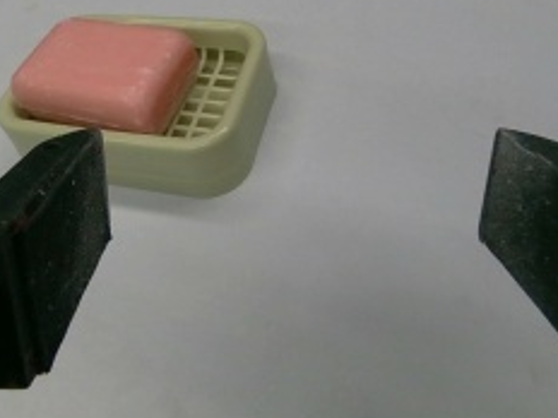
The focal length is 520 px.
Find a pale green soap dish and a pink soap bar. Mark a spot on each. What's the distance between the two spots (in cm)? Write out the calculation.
Pale green soap dish: at (193, 162), depth: about 21.8 cm
Pink soap bar: at (104, 75), depth: about 23.0 cm
Offset in the image plane: about 5.5 cm
Depth offset = 23.0 - 21.8 = 1.2 cm
Distance = sqrt(offset in the image plane^2 + depth offset^2) = sqrt(5.5^2 + 1.2^2) = 5.6 cm
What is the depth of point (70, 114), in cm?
23.6
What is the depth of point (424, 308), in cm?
19.0
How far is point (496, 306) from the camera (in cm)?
18.7
